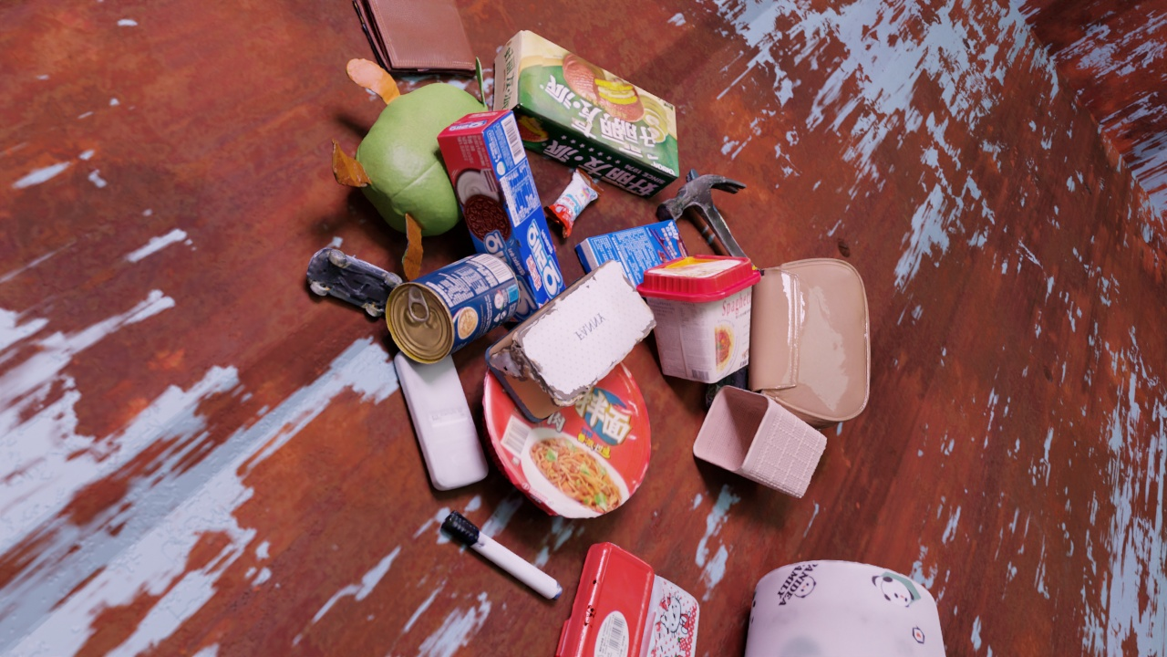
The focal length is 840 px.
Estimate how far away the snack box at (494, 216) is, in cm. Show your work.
Edge pixels: (470, 114), (535, 312)
Actual size: about 20.2 cm
Size in the image = sqrt((535 - 470)^2 + (312 - 114)^2) = 208 px
Depth = focal length * actual size / size in the image = 840 * 20.2 / 208 = 81.6 cm
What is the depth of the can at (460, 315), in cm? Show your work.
Edge pixels: (389, 333), (516, 279)
Actual size: about 12.9 cm
Size in the image = sqrt((516 - 389)^2 + (333 - 279)^2) = 138 px
Depth = focal length * actual size / size in the image = 840 * 12.9 / 138 = 78.5 cm
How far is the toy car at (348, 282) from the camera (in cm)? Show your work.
Edge pixels: (308, 263), (388, 297)
Actual size: about 7.8 cm
Size in the image = sqrt((388 - 308)^2 + (297 - 263)^2) = 87 px
Depth = focal length * actual size / size in the image = 840 * 7.8 / 87 = 75.3 cm
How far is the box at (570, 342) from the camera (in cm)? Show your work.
Edge pixels: (507, 392), (638, 293)
Actual size: about 15.6 cm
Size in the image = sqrt((638 - 507)^2 + (392 - 293)^2) = 164 px
Depth = focal length * actual size / size in the image = 840 * 15.6 / 164 = 79.9 cm
